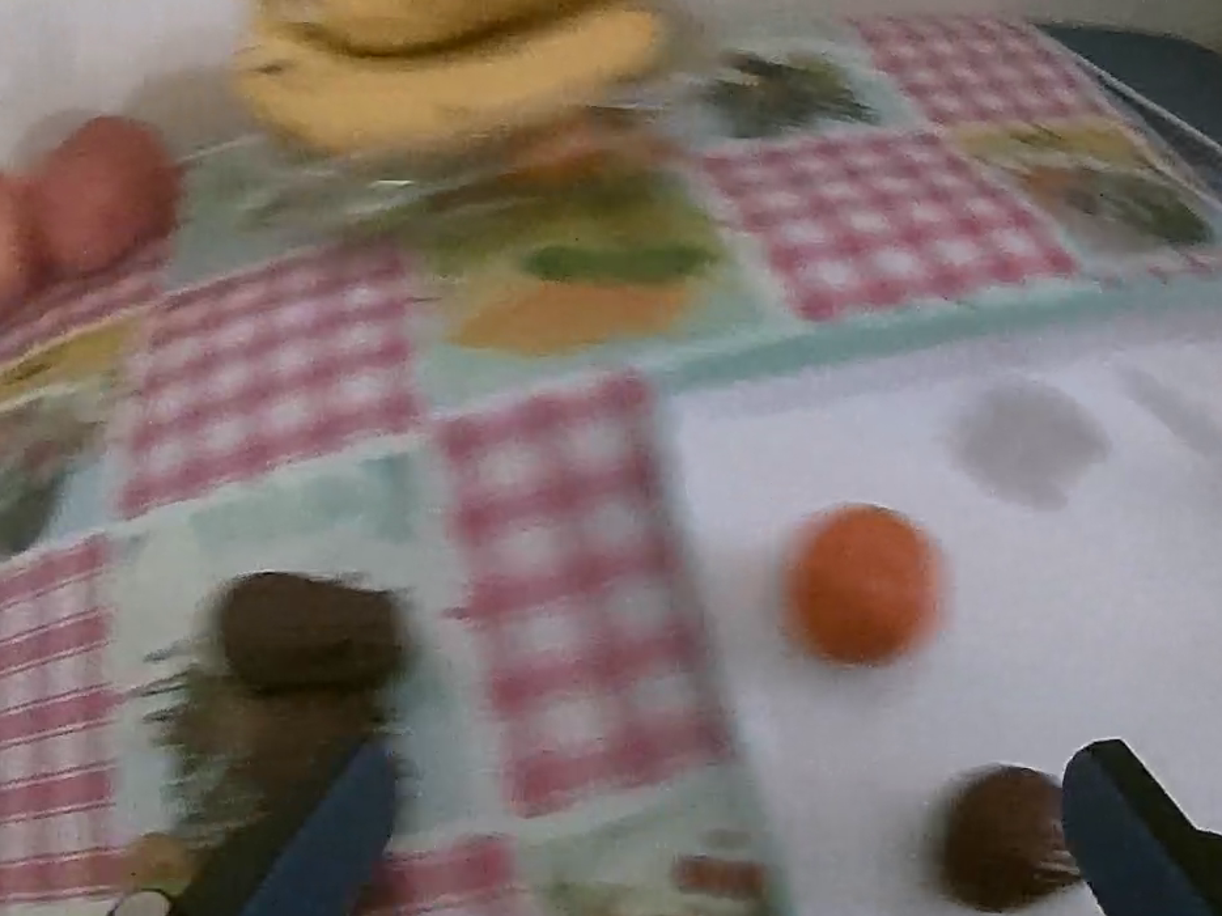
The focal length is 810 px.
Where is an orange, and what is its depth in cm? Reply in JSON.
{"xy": [862, 579], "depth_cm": 18.2}
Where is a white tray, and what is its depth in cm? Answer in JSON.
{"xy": [1167, 614], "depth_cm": 21.1}
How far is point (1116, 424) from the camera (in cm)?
24.6
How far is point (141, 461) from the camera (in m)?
0.232
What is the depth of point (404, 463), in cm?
23.3
